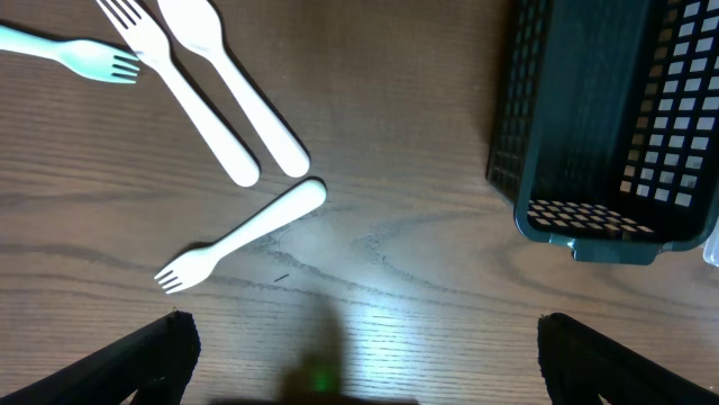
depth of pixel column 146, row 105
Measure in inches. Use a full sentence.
Measured from the camera, pixel column 146, row 105 is 10.6 inches away.
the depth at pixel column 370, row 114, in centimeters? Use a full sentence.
The depth of pixel column 370, row 114 is 28.1 centimeters.
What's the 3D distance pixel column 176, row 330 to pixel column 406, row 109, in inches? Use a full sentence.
The straight-line distance between pixel column 176, row 330 and pixel column 406, row 109 is 9.1 inches.
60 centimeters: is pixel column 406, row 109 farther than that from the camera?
No
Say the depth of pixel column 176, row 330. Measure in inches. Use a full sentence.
From the lens, pixel column 176, row 330 is about 3.6 inches away.
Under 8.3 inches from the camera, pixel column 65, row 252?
No
